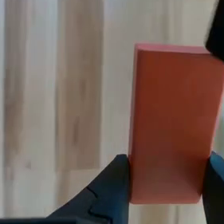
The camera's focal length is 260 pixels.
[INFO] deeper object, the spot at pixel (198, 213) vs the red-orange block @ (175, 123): spot at pixel (198, 213)
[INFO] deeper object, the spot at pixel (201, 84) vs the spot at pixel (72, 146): spot at pixel (72, 146)
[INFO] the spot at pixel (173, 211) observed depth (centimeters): 28.7
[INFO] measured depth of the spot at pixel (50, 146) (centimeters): 25.1
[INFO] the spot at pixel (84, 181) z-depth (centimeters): 26.0
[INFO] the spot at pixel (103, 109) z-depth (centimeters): 26.4
